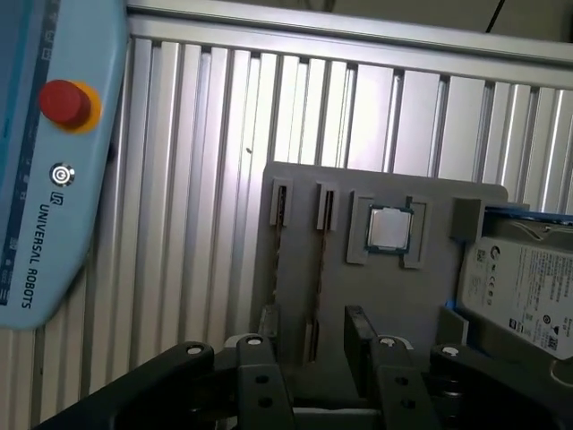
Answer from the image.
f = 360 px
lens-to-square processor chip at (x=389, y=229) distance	0.282 m
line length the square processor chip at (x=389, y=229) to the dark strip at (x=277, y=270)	0.097 m
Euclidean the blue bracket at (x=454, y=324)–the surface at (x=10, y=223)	0.348 m
